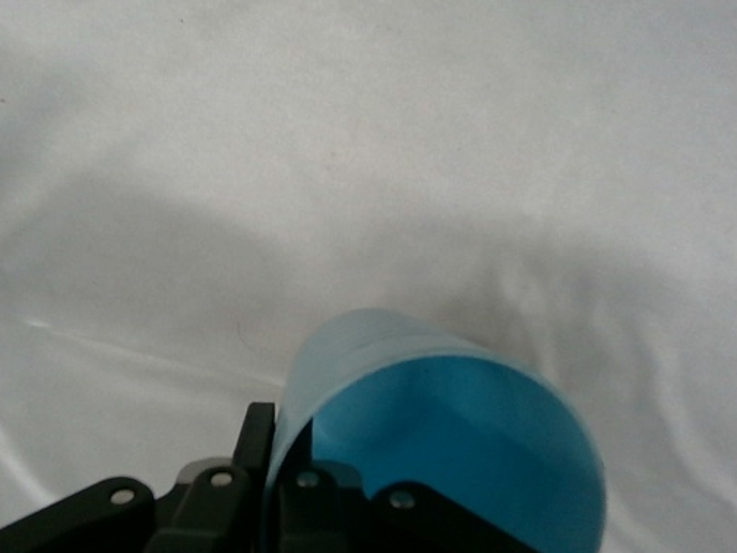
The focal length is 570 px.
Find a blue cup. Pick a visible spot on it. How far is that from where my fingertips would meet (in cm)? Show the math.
Where the fingertips would meet: pixel (279, 453), depth ≈ 16.4 cm
Blue cup: pixel (405, 401), depth ≈ 21.6 cm
Forward = object depth - fingertip depth = 21.6 - 16.4 = 5.2 cm
Right of the fingertips ≈ 4.5 cm
Down from the fingertips ≈ 0.0 cm
Straight-line distance = sqrt(forward^2 + right^2 + down^2) = sqrt(5.2^2 + 4.5^2 + 0.0^2) = 6.9 cm
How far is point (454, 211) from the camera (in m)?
0.32
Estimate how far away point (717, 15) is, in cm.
30.8
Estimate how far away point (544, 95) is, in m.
0.31
